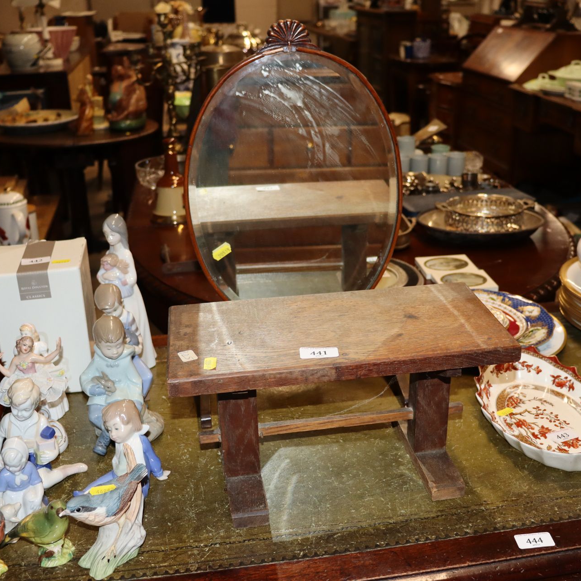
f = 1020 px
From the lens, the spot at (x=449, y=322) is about 1.31 meters away.
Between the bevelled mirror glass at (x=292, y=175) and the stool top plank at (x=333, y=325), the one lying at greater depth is the bevelled mirror glass.
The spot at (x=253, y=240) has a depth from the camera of 1.55 meters.
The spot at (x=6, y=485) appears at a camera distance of 1.22 meters.
